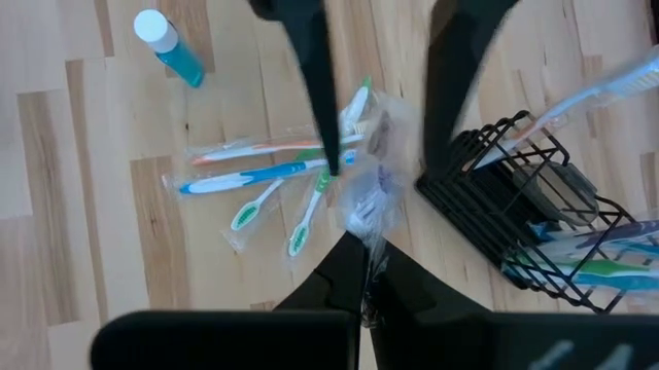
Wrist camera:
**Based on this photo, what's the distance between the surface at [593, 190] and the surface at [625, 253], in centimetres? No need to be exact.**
5 centimetres or so.

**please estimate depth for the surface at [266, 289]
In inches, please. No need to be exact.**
The surface at [266, 289] sits about 13 inches away.

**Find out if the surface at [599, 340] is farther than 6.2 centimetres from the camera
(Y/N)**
N.

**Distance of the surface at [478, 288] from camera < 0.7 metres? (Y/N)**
Y.

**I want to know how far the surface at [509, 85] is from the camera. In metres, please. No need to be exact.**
The camera is 0.36 metres from the surface at [509, 85].

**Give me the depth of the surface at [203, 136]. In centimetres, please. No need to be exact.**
Close to 32 centimetres.

